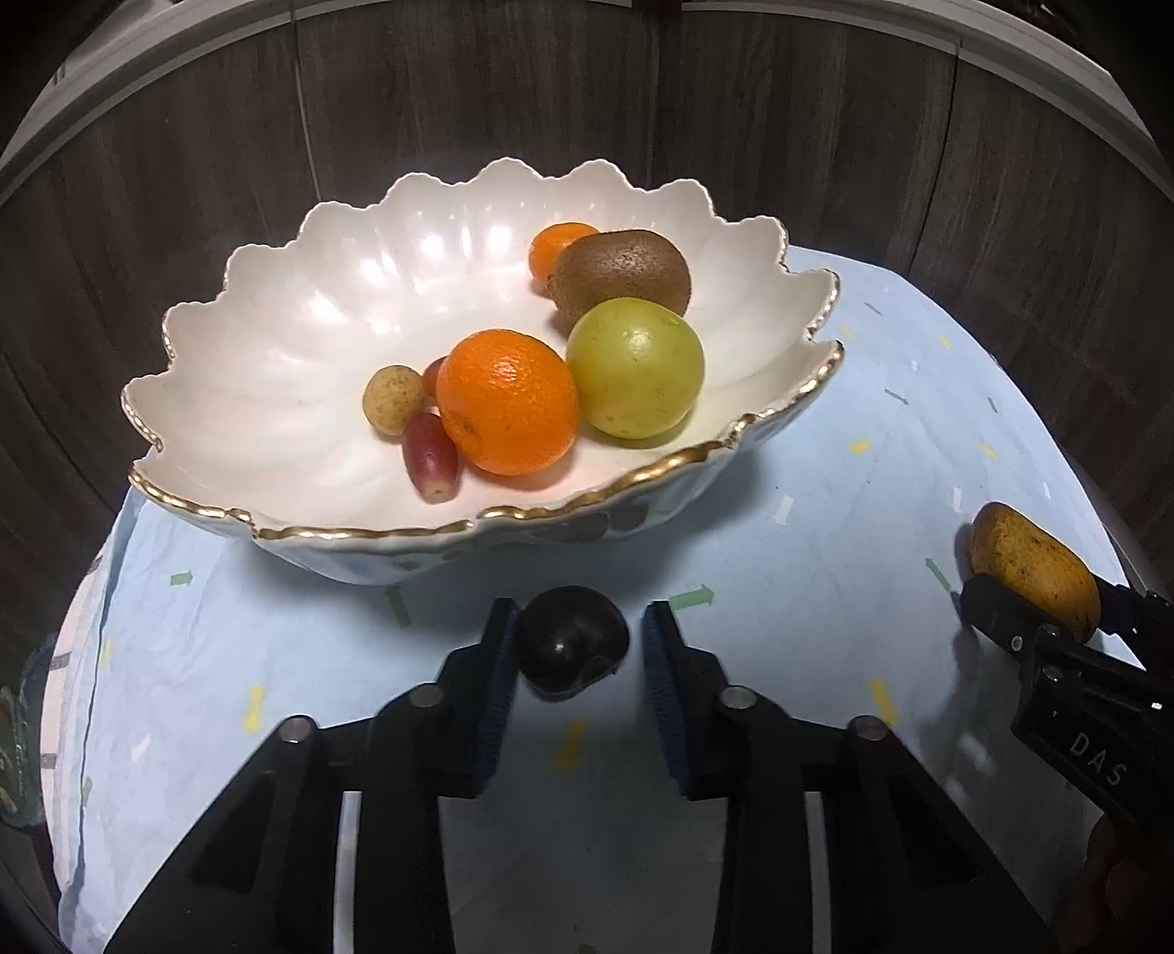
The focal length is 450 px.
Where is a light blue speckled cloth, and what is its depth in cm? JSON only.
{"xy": [821, 544], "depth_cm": 14.2}
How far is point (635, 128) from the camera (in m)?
0.452
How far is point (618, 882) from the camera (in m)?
0.080
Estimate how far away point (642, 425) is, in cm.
14.1
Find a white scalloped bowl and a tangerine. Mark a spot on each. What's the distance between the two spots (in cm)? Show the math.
White scalloped bowl: pixel (266, 452), depth ≈ 14.1 cm
Tangerine: pixel (507, 395), depth ≈ 12.2 cm
Offset in the image plane ≈ 10.0 cm
Depth offset = 14.1 - 12.2 = 1.9 cm
Straight-line distance = sqrt(offset in the image plane^2 + depth offset^2) = sqrt(10.0^2 + 1.9^2) = 10.2 cm
